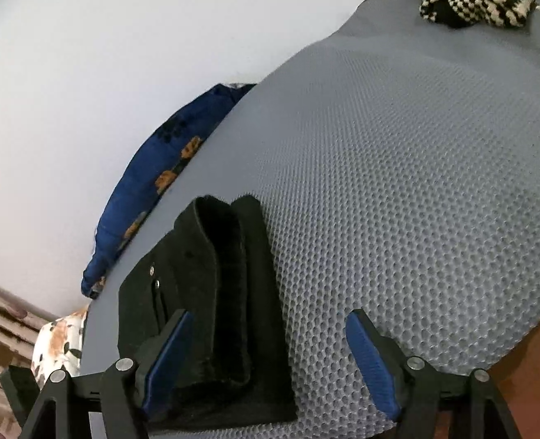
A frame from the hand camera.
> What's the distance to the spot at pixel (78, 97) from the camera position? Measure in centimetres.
45.8 centimetres
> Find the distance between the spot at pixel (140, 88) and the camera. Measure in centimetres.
49.6 centimetres
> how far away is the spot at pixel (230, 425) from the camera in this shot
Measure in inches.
4.8 inches
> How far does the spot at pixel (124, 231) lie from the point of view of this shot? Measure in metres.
0.601 metres
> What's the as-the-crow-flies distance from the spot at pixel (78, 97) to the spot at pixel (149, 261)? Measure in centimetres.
56.3 centimetres
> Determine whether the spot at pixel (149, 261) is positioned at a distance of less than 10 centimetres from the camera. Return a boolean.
false
